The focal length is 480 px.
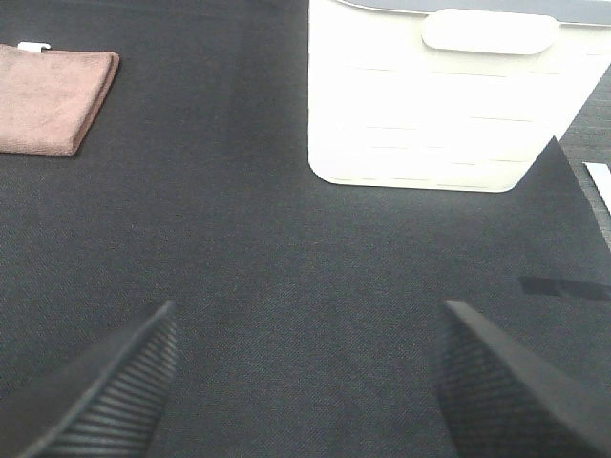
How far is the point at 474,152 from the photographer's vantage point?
44.4 cm

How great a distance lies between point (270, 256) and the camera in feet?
1.400

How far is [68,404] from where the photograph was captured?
0.077m

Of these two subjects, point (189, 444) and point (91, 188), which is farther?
point (91, 188)

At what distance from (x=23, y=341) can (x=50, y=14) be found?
45.7cm

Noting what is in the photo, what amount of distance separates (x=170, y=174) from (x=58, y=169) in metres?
0.105

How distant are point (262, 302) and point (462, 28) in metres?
0.258

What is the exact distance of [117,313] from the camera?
0.381 m

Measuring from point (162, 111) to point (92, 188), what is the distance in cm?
12.5

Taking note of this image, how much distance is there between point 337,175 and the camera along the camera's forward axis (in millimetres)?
472

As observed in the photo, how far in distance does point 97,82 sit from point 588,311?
546 millimetres

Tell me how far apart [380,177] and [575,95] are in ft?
0.580

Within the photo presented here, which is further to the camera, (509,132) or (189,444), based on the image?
(509,132)

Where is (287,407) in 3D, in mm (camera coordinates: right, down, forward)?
(-13, 142, 348)

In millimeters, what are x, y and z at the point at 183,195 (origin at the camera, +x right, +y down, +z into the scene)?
(-118, -17, 461)

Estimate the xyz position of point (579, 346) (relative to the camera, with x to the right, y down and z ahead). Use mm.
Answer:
(226, 111, 399)

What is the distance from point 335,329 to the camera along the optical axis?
389mm

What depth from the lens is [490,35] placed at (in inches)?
13.45

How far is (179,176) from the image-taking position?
0.475 meters

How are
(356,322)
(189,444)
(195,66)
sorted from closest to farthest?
1. (189,444)
2. (356,322)
3. (195,66)

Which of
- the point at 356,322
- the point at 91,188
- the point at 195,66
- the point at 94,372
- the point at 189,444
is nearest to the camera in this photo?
the point at 94,372

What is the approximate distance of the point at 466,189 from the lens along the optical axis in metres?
0.489

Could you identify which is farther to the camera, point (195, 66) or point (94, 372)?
point (195, 66)
